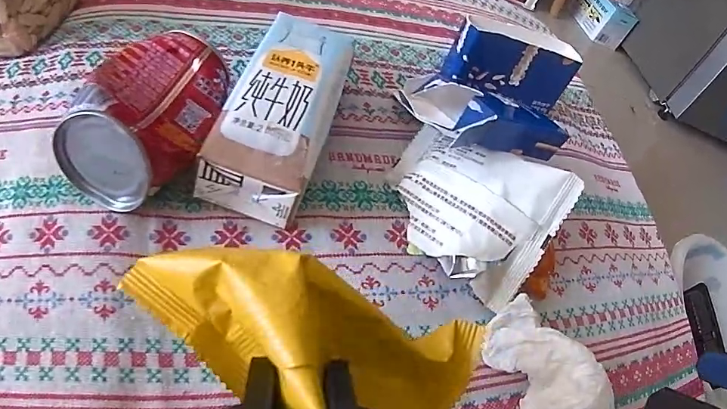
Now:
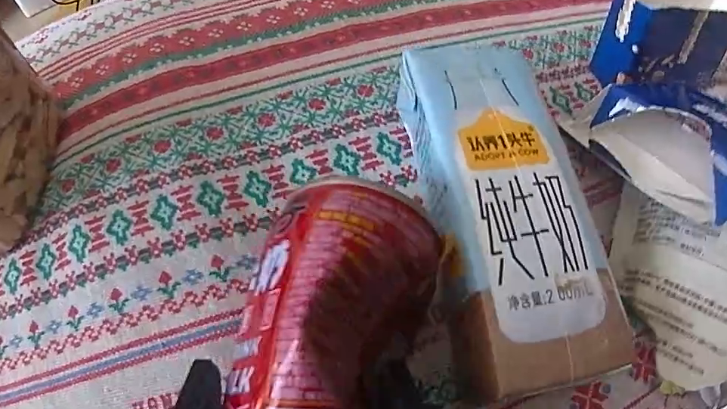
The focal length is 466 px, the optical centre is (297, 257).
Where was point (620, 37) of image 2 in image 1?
[458, 50]
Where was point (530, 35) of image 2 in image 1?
[404, 43]
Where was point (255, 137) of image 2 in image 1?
hidden
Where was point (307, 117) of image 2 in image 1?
[229, 41]
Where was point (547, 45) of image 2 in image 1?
[413, 53]
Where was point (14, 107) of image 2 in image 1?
out of view
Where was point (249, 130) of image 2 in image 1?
hidden
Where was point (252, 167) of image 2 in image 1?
hidden
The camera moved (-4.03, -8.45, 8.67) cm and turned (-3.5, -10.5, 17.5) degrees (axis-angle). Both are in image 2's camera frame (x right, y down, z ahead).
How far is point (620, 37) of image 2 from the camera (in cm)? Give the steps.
Match in image 1: (458, 50)
Lens distortion: too large to triangulate
Estimated depth ≈ 15.1 cm
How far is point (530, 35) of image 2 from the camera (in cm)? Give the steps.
Match in image 1: (404, 43)
Lens distortion: too large to triangulate
Estimated depth ≈ 19.5 cm
